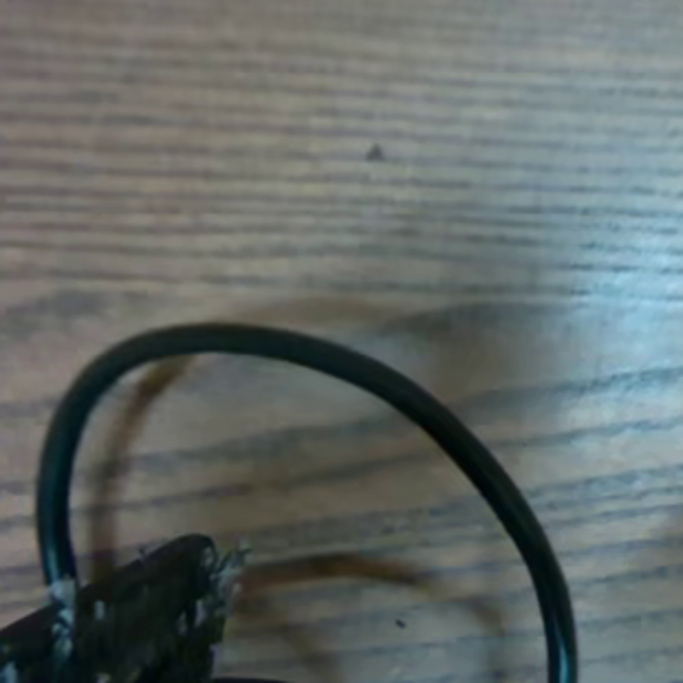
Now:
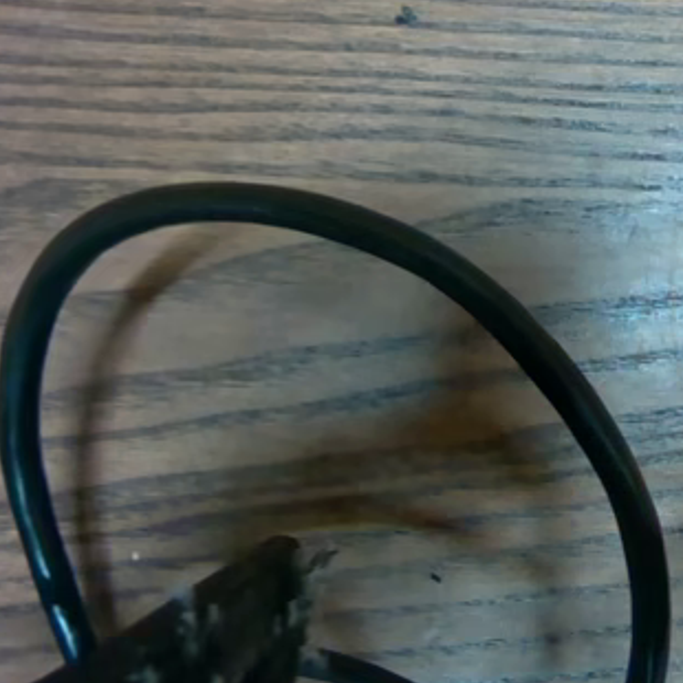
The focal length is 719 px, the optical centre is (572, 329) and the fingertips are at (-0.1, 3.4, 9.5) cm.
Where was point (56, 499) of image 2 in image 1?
[79, 562]
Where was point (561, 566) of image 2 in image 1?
[506, 612]
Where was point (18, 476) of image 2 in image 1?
[51, 547]
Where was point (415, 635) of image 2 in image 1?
[382, 673]
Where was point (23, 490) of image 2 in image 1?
[54, 558]
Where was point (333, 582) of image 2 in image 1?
[312, 628]
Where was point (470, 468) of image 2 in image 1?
[429, 529]
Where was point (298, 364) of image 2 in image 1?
[284, 444]
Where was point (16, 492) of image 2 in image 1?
[48, 559]
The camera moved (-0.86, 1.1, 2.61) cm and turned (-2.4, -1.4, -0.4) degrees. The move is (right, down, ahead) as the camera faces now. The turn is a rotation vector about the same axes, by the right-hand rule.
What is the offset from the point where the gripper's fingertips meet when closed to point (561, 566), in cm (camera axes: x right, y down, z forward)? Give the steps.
Same point in image 1: (506, 612)
Lens distortion: small
Without the rotation = (506, 612) rotated by (2.4, 1.4, 0.4) degrees = (523, 577)
Parallax in x = 523 - 561 = -38 px
Pixels from centre = 523 - 572 = -49 px
Depth = (focal length · move right - pixels from centre · move ahead) / parallax = (719 · (-0.86) - (-49) · 2.61) / (-38) = (-618.34 - (-127.89)) / (-38) = -490.45 / (-38) = 12.9 cm
Right of the camera = (x - centre x) · depth / focal length = (561 - 572) · 12.9 / 719 = -0.2 cm
Down from the camera = (y - centre y) · depth / focal length = (566 - 329) · 12.9 / 719 = 4.3 cm
From the fingertips = (right, down, depth) - fingertips = (-0.2, 4.3, 12.9) - (-0.1, 3.4, 9.5) = (-0.1, 0.9, 3.4) cm
Would the fingertips close on that exact spot? no
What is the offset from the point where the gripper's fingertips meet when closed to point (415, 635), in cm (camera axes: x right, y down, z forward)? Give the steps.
Same point in image 1: (382, 673)
Lens distortion: small
Without the rotation = (382, 673) rotated by (2.4, 1.4, 0.4) degrees = (402, 634)
Parallax in x = 402 - 415 = -13 px
Pixels from centre = 402 - 572 = -170 px
Depth = (focal length · move right - pixels from centre · move ahead) / parallax = (719 · (-0.86) - (-170) · 2.61) / (-13) = (-618.34 - (-443.7)) / (-13) = -174.64 / (-13) = 13.4 cm
Right of the camera = (x - centre x) · depth / focal length = (415 - 572) · 13.4 / 719 = -2.9 cm
Down from the camera = (y - centre y) · depth / focal length = (635 - 329) · 13.4 / 719 = 5.7 cm
From the fingertips = (right, down, depth) - fingertips = (-2.9, 5.7, 13.4) - (-0.1, 3.4, 9.5) = (-2.8, 2.3, 3.9) cm
Would the fingertips close on that exact spot? no
